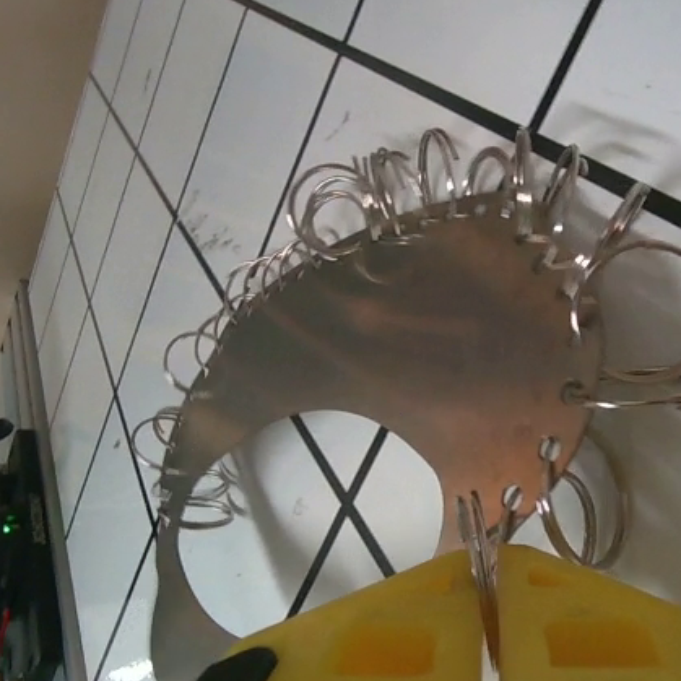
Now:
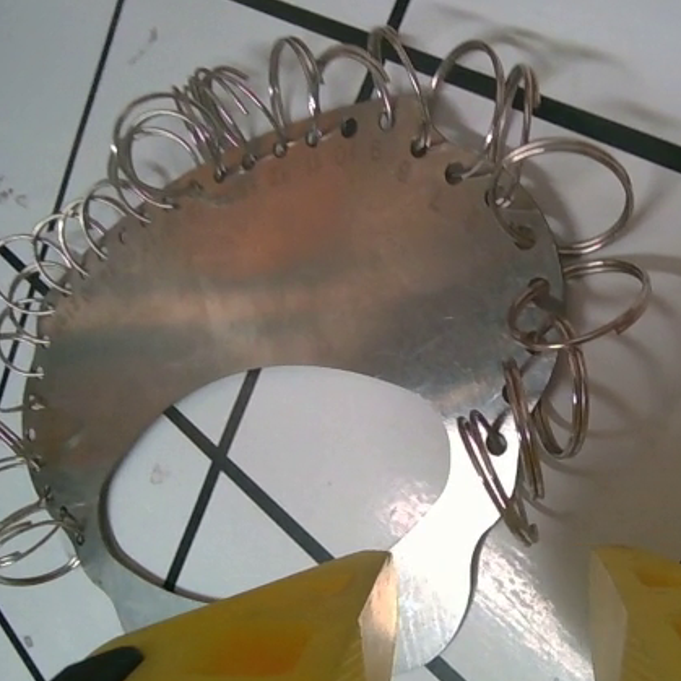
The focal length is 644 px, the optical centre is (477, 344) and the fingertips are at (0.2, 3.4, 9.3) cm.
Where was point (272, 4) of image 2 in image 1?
[442, 94]
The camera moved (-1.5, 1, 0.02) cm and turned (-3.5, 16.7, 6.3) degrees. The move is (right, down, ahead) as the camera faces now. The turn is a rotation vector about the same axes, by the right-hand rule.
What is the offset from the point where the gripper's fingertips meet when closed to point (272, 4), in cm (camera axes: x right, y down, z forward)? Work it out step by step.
Same point in image 1: (442, 94)
Lens distortion: small
With the camera's turn undone = (442, 94) rotated by (3.5, -16.7, -6.3) degrees = (208, 45)
Disparity in x = 208 - 272 = -64 px
Pixels from centre = 208 - 477 = -269 px
Depth = (focal length * move right - pixels from centre * move ahead) / disparity = (644 * (-1.5) - (-269) * 0.02) / (-64) = (-966 - (-5.38)) / (-64) = -960.62 / (-64) = 15.0 cm
Right of the camera = (x - centre x) * depth / focal length = (272 - 477) * 15.0 / 644 = -4.8 cm
Down from the camera = (y - centre y) * depth / focal length = (4 - 344) * 15.0 / 644 = -7.9 cm
Offset = (right, down, depth) - fingertips = (-4.8, -7.9, 15.0) - (0.2, 3.4, 9.3) = (-5.0, -11.3, 5.7) cm
Would closing now pinch that exact spot? no
